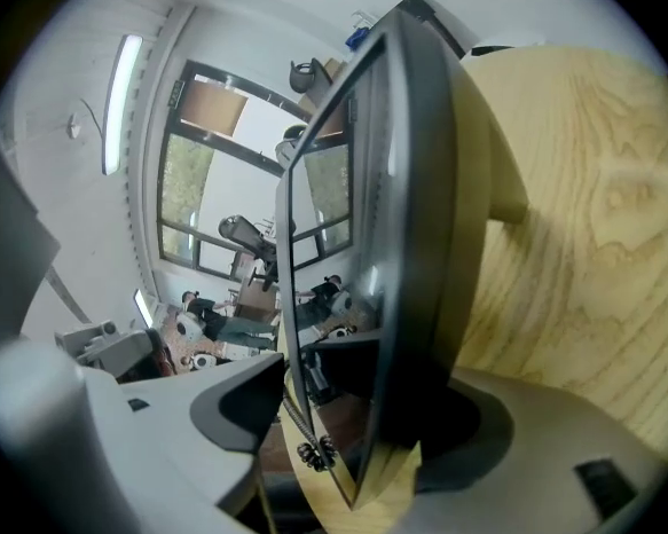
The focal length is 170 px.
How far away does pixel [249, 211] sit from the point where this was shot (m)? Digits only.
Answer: 2.58
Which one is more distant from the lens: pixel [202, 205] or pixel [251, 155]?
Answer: pixel [202, 205]
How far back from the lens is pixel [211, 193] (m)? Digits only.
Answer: 2.22
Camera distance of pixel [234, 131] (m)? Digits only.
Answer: 1.64
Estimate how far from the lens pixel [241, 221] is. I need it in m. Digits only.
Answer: 1.61
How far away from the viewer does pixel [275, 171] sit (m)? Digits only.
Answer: 2.13
